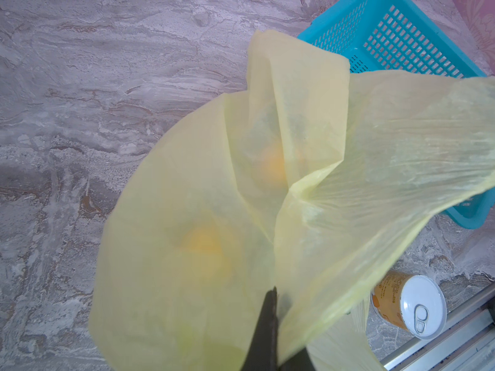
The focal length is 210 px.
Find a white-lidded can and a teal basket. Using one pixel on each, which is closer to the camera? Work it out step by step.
White-lidded can: pixel (407, 296), depth ≈ 28.4 cm
Teal basket: pixel (382, 32), depth ≈ 41.1 cm
Comparison: 28.4 < 41.1
Closer to the camera: white-lidded can
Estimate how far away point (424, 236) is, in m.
0.383
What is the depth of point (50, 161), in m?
0.280
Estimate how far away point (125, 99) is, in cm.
32.2
